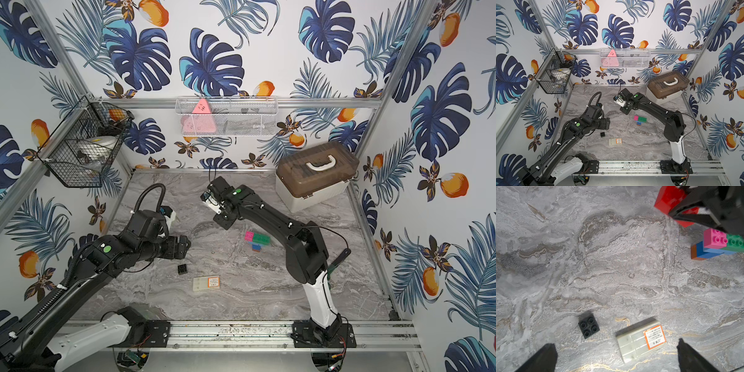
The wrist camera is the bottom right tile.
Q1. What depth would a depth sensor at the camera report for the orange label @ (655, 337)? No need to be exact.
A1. Approximately 11 inches.

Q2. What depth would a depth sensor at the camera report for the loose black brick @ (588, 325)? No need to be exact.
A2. Approximately 10 inches.

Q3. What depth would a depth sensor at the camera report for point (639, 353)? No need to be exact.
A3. Approximately 11 inches.

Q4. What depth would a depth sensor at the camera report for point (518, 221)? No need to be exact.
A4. Approximately 11 inches.

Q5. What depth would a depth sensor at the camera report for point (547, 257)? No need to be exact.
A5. Approximately 11 inches.

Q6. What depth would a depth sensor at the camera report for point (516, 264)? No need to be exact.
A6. Approximately 11 inches.

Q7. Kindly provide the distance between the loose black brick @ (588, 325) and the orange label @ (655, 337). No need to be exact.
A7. I'd say 5 inches.

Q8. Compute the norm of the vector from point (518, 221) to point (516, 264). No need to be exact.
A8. Around 3 inches, point to point.

